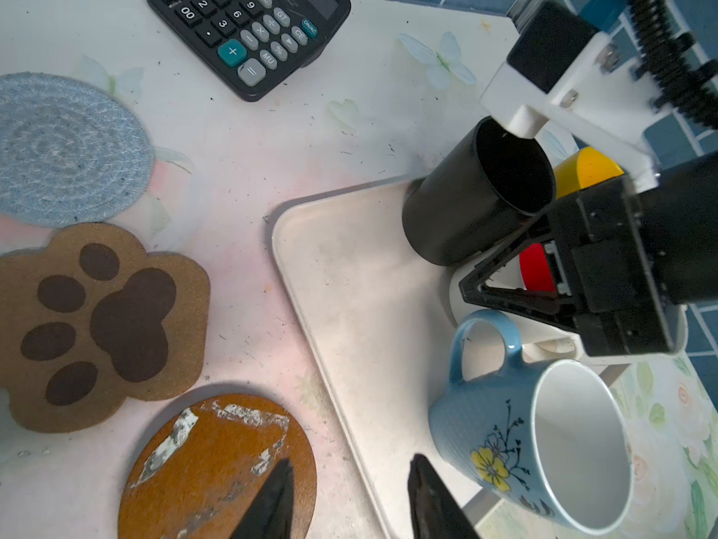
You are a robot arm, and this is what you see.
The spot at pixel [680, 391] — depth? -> Approx. 41.0 cm
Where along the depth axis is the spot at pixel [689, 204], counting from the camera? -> Approx. 11.7 cm
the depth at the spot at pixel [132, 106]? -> Approx. 23.3 cm
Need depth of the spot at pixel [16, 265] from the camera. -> Approx. 17.1 cm
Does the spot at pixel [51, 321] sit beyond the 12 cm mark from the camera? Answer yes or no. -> Yes
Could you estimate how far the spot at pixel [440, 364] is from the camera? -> Approx. 26.8 cm
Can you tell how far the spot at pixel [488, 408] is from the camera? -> Approx. 18.6 cm
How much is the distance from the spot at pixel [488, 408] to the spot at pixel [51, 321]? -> Approx. 26.6 cm
